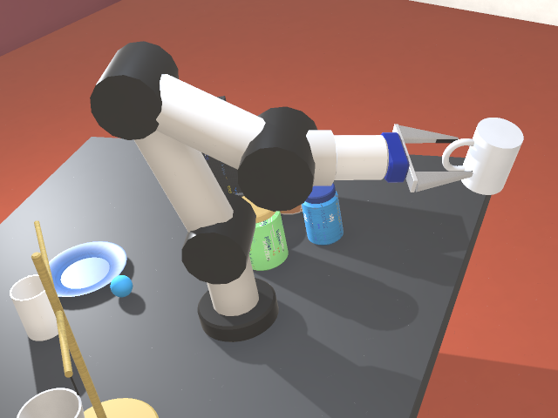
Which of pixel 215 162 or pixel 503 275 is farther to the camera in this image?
pixel 503 275

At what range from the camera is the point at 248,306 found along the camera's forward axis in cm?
141.1

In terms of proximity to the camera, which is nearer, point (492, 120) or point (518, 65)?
point (492, 120)

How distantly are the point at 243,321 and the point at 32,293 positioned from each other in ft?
1.302

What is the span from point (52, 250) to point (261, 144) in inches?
29.79

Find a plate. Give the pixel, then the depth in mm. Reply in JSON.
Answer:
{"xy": [86, 267], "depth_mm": 1650}

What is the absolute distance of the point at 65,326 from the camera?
1.144 meters

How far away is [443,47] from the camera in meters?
3.694

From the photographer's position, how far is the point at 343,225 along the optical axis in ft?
5.343

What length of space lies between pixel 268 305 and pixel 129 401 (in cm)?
27.1

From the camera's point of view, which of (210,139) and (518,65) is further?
(518,65)

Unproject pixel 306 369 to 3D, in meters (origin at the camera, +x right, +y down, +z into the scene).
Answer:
(0.042, 0.248, 1.332)

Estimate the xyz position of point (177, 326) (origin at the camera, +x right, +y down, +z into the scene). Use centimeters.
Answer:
(-17.2, 19.9, 146.9)

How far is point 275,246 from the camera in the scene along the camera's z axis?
152.8 cm

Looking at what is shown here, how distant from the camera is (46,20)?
4624mm

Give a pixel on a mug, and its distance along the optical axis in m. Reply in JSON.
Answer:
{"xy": [487, 155], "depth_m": 1.202}

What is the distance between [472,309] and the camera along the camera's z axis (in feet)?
7.614

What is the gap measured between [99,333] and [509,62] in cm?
247.6

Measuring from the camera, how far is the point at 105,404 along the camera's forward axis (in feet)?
4.341
